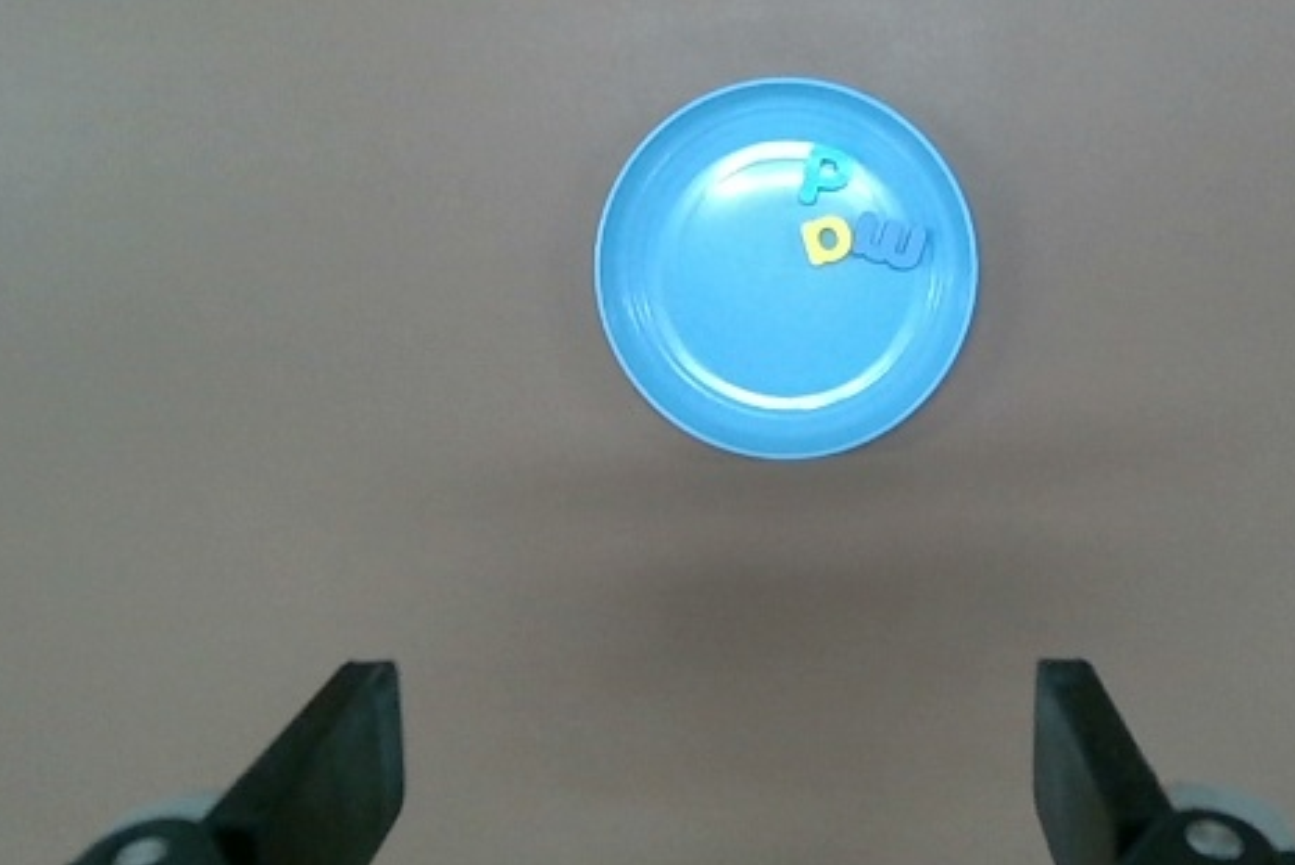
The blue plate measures 197 mm across.
